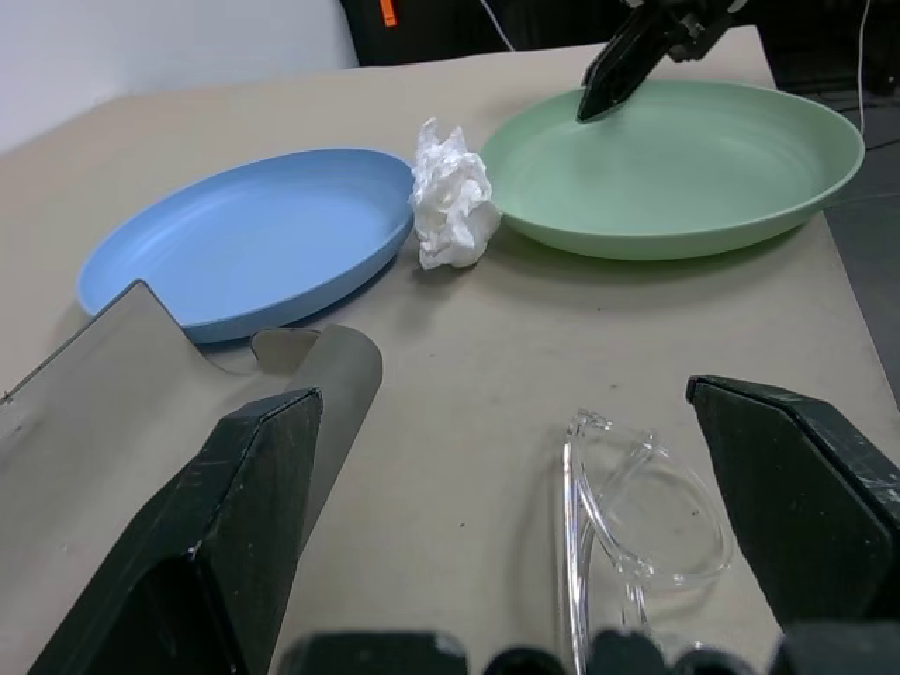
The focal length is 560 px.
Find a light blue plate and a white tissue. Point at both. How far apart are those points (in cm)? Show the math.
Light blue plate: pixel (251, 249), depth ≈ 33.2 cm
White tissue: pixel (457, 218), depth ≈ 27.8 cm
Gap in the image plane ≈ 12.3 cm
Depth gap = 33.2 − 27.8 = 5.4 cm
Distance = √(gap in the image plane² + depth gap²) = √(12.3² + 5.4²) = 13.4 cm
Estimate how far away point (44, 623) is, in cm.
16.6
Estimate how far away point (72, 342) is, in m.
0.185
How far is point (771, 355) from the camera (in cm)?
20.8
